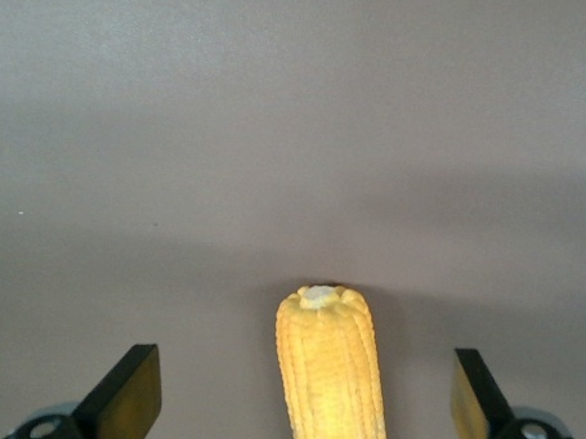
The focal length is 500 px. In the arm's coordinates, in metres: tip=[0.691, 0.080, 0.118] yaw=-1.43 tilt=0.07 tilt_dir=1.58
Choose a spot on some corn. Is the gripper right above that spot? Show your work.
Corn: at (327, 350)
Where the gripper would land: (335, 262)
Gap right in the image: about -0.002 m
Gap up in the image: about -0.033 m
Image right, in the arm's axes = (cos(yaw), sin(yaw)) = (cos(-1.43), sin(-1.43)) = (0.140, -0.990)
Image up, in the arm's axes = (-sin(yaw), cos(yaw)) = (0.990, 0.140)
Move = gap right * image right + gap up * image up = -0.002 * (0.140, -0.990) + (-0.033) * (0.990, 0.140) = (-0.033, -0.003) m
New position = tip + move = (0.691, 0.080) + (-0.033, -0.003) = (0.658, 0.077) m
Length of the move = sqrt((-0.033)^2 + (-0.003)^2) = 0.033 m
Lined up (within 0.02 m)? 0.033 >= 0.02, so no
